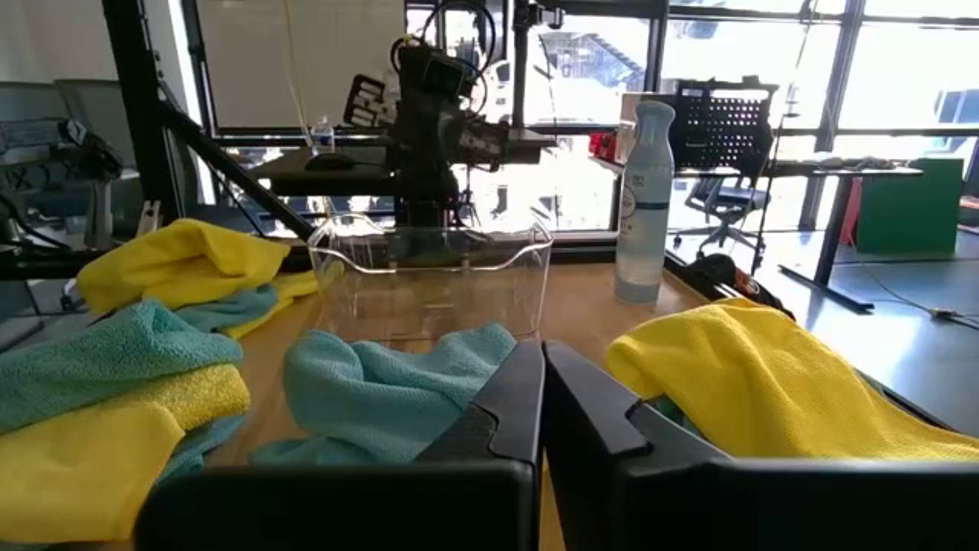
Q1. If you stood in front of the camera facing into its lens, which hand would be on the side of the teal towel @ column 63, row 374: right or left?
A1. right

Q2. Relative to the teal towel @ column 63, row 374, is the camera's pointing error a rightward one?
A2. yes

Q3. If you pull the bright yellow fuzzy towel @ column 83, row 459 toward the centre of the photo, on which side of it are you, left or right?
A3. right

Q4. Sliding the camera sideways to get the bright yellow fuzzy towel @ column 83, row 459 out of the shot quickest, which way should it move, right or left?
A4. right

